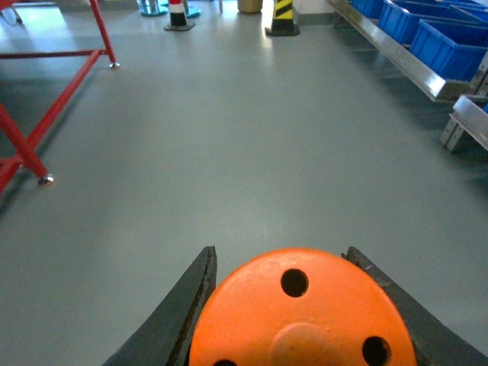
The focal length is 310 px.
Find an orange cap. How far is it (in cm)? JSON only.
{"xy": [297, 306], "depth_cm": 6.4}
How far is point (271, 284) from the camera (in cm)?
6.6
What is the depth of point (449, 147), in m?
1.71
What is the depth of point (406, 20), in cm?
184.0
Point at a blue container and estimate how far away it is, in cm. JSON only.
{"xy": [453, 49], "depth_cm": 148.9}
